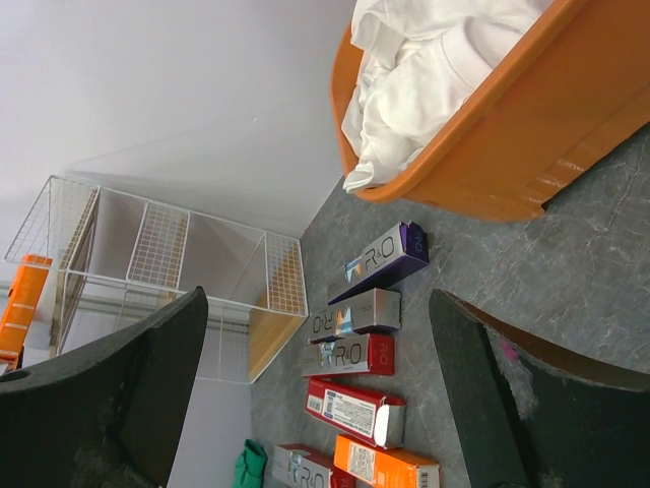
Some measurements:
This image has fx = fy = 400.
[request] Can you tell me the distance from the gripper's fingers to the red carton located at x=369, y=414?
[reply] 36.4 cm.
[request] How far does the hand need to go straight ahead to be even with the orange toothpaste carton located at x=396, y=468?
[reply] 0.8 cm.
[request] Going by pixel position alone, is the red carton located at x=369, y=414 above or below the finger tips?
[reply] Below.
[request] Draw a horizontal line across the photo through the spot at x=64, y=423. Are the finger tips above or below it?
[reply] Above.
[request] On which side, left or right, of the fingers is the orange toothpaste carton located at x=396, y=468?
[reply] Right.
